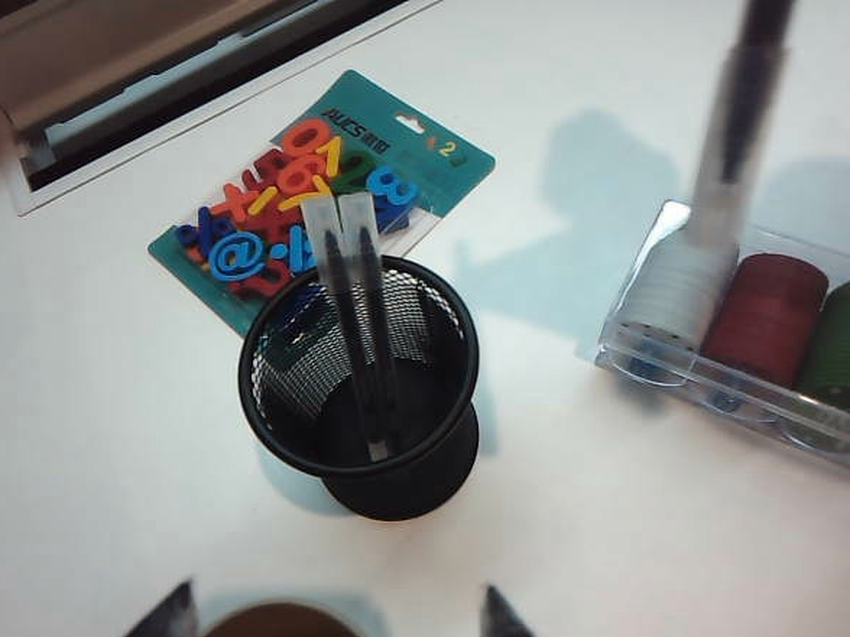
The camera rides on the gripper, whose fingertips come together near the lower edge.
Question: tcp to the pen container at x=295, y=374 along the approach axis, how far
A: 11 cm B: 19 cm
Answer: B

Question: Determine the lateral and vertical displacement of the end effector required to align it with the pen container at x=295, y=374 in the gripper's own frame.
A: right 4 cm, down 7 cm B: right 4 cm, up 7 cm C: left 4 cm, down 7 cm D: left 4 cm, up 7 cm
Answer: C

